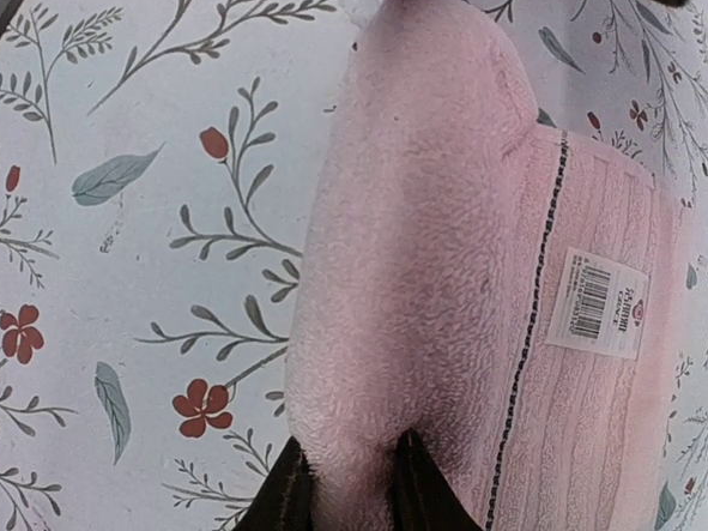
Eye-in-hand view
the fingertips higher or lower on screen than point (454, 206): lower
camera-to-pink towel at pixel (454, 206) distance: 0.08 meters
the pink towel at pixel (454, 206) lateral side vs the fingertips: right
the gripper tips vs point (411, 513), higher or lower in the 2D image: higher
